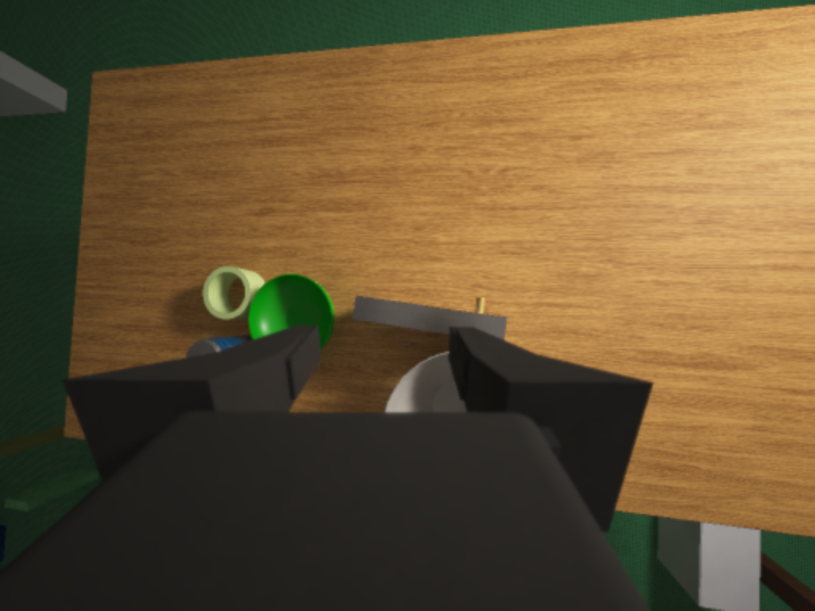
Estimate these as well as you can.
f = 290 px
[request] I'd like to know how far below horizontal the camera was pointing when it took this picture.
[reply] 81 deg
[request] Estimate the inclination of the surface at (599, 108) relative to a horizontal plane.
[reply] 0 deg
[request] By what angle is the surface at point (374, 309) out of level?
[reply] 0 deg
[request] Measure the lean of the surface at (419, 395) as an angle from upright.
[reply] 33 deg
